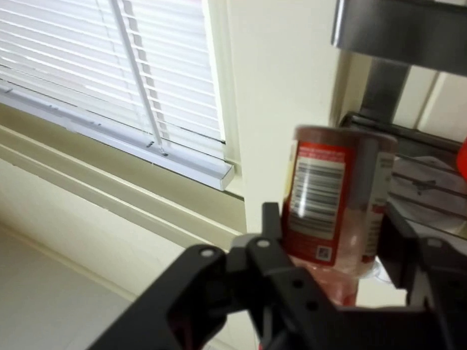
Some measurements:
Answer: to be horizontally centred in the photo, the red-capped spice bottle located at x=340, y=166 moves left.
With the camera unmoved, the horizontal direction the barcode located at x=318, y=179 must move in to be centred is left.
